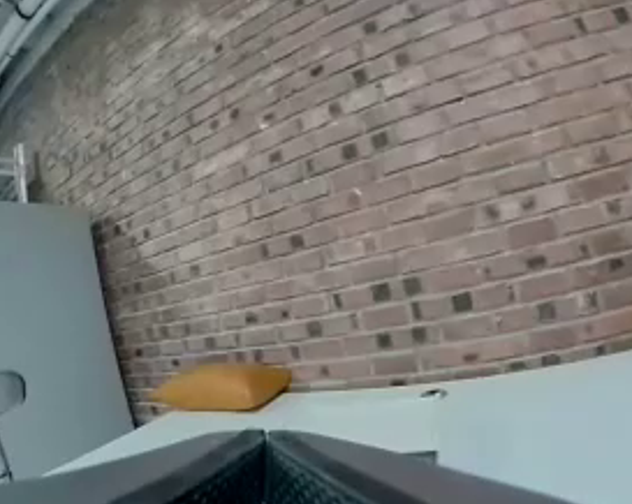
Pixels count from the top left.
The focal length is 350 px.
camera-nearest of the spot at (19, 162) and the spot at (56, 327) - the spot at (56, 327)
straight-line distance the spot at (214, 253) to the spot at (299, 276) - 29 cm
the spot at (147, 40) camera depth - 112 cm
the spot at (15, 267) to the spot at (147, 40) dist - 96 cm
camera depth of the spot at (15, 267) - 85 cm
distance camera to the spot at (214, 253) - 103 cm
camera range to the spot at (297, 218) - 92 cm
